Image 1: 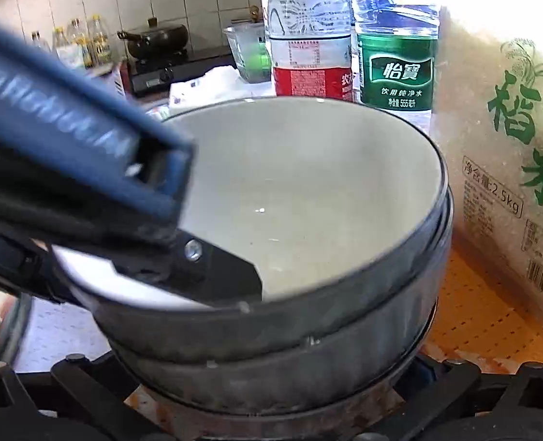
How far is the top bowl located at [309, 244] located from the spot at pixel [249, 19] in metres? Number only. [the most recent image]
1.476
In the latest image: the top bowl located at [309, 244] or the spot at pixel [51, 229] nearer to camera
spot at pixel [51, 229]
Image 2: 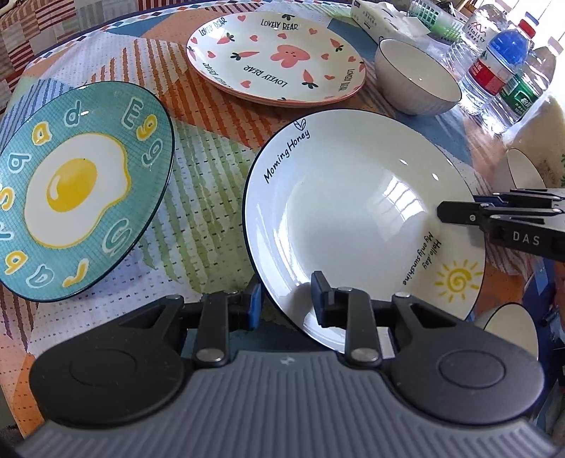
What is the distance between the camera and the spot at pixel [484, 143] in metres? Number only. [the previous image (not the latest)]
0.154
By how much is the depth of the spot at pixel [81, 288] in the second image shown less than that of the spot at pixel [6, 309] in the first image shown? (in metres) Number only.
0.063
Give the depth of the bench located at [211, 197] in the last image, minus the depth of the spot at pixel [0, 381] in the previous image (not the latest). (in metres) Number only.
0.131
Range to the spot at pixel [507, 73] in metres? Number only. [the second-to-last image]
0.130
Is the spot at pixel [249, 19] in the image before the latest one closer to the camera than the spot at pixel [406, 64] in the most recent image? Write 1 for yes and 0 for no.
0
